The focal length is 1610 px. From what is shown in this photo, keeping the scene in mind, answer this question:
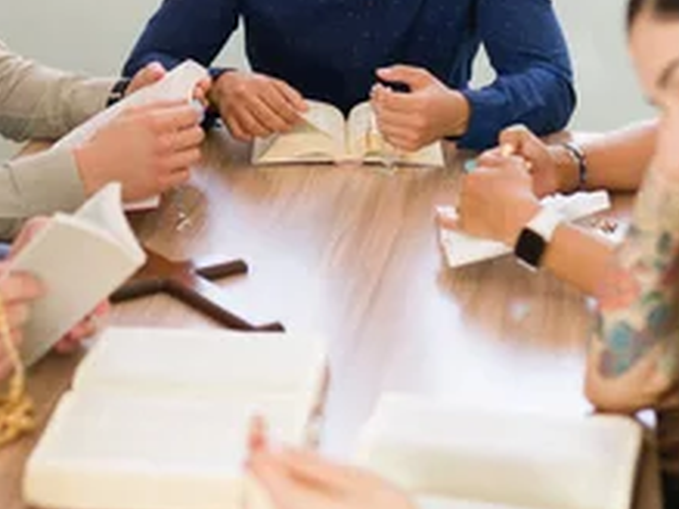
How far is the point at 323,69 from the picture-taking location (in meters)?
2.87

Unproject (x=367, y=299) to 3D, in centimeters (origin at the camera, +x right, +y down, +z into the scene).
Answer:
(3, 5, 183)

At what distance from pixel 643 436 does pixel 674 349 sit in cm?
8

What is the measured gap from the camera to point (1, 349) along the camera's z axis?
4.89 feet

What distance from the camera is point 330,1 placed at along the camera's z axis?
2.81m

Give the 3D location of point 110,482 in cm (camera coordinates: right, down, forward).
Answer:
(-19, 19, 133)

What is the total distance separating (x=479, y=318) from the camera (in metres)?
1.78

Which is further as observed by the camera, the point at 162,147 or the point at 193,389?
the point at 162,147

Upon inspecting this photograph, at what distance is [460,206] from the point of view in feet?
6.43

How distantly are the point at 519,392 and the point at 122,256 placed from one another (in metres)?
0.41

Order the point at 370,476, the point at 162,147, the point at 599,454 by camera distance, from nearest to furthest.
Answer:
the point at 370,476 → the point at 599,454 → the point at 162,147

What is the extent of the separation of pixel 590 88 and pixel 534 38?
106cm

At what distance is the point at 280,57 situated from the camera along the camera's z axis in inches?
114

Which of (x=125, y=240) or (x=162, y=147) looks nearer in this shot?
(x=125, y=240)

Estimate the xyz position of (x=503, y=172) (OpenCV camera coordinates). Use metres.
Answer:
(0.20, -0.10, 1.97)

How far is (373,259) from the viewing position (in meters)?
1.95

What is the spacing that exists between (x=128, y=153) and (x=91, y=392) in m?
0.62

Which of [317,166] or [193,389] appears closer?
[193,389]

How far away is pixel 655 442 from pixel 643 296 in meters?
0.13

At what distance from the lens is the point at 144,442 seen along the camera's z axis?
4.54ft

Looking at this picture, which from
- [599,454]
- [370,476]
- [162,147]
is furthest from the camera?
[162,147]

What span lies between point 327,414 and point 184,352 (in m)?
0.15

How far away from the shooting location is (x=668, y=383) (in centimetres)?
150
